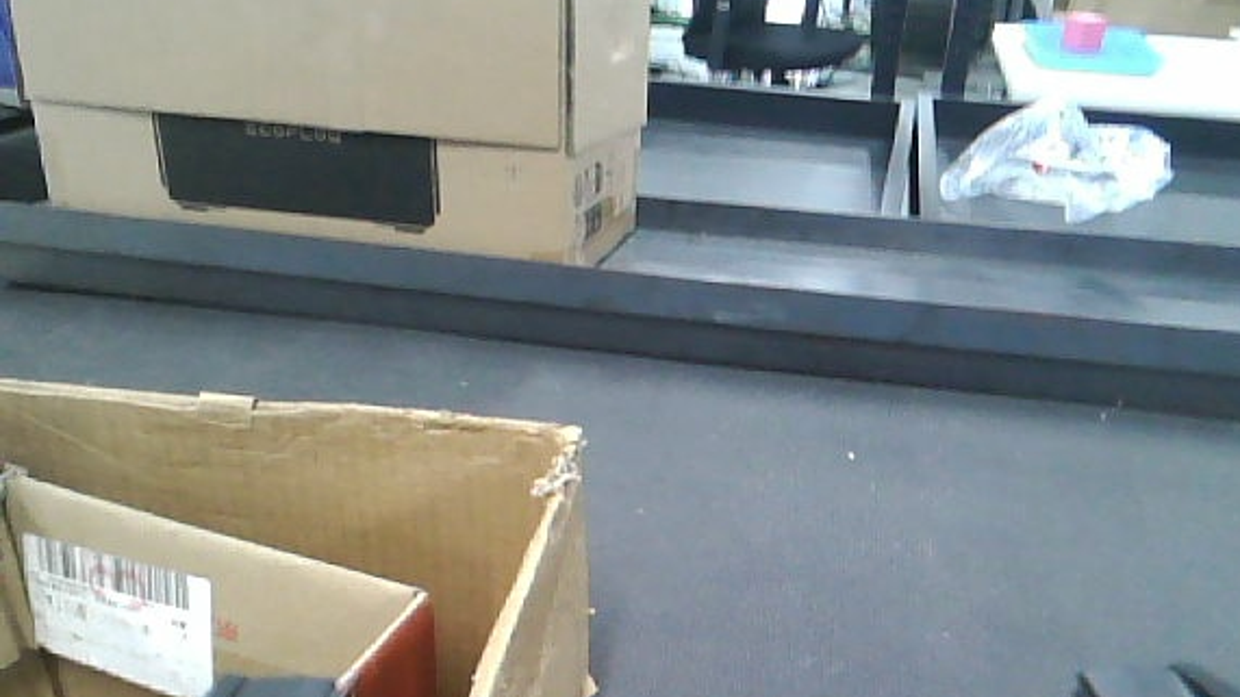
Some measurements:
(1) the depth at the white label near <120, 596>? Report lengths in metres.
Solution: Approximately 0.417 metres
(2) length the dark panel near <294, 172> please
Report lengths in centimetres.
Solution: Approximately 23.3 centimetres
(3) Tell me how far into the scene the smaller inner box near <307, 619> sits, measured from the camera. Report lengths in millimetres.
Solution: Approximately 385 millimetres
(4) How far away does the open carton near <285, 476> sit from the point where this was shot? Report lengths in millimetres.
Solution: Approximately 445 millimetres
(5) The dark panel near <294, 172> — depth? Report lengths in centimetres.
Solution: Approximately 87.1 centimetres
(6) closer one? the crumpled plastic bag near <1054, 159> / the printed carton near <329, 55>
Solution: The printed carton
